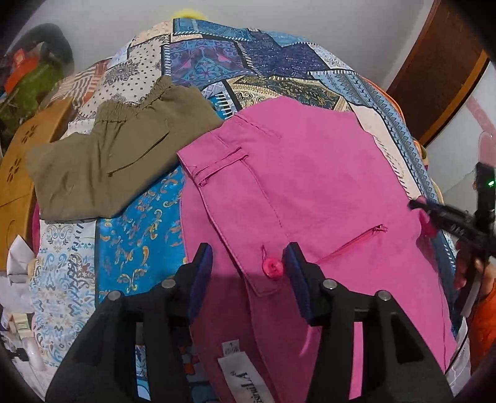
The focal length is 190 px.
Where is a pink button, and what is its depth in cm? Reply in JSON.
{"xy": [272, 267], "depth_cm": 10.7}
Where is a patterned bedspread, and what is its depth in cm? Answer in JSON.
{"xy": [240, 67], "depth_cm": 36.6}
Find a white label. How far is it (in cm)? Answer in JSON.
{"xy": [229, 347], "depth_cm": 8.7}
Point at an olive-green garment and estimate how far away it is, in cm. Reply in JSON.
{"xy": [92, 175], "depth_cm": 20.9}
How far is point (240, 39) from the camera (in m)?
0.413
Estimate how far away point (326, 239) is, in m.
0.128
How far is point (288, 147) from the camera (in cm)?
16.5
